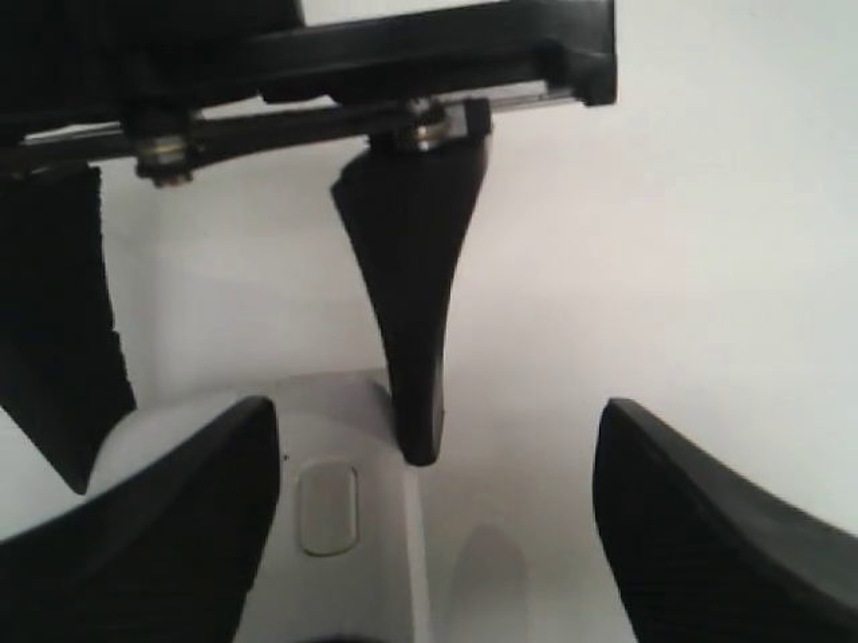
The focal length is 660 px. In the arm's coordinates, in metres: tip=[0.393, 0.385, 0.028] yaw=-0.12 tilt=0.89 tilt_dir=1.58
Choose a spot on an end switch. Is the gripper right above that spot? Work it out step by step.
End switch: pixel (329, 509)
Spot straight below the gripper: (458, 527)
Error right in the picture ≈ -0.025 m
Error up in the picture ≈ -0.002 m
Picture right, in the arm's axes = (cos(yaw), sin(yaw)) = (cos(-0.12), sin(-0.12)) = (0.993, -0.120)
Picture up, in the arm's axes = (-sin(yaw), cos(yaw)) = (0.120, 0.993)
Move = error right × picture right + error up × picture up = -0.025 × (0.993, -0.120) + (-0.002) × (0.120, 0.993) = (-0.025, 0.001) m
Goal = tip + move = (0.393, 0.385) + (-0.025, 0.001) = (0.368, 0.386) m
Distance to move = √((-0.025)² + 0.001²) = 0.025 m
Lined up (within 0.02 m)? 0.025 ≥ 0.02, so no
